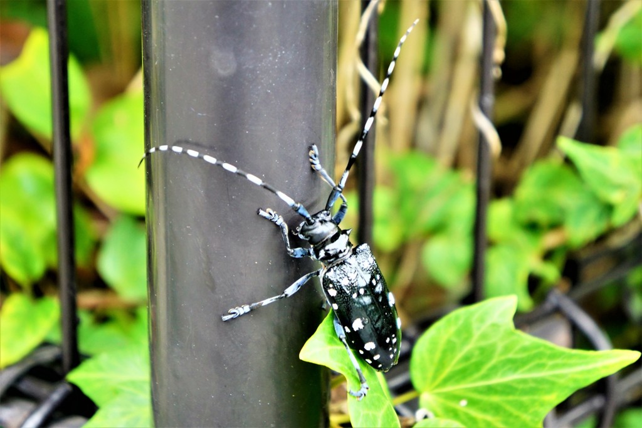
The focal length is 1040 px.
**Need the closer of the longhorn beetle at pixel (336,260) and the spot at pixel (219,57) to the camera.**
spot at pixel (219,57)

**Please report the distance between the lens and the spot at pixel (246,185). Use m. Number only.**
0.148

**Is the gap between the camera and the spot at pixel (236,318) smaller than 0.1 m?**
No.

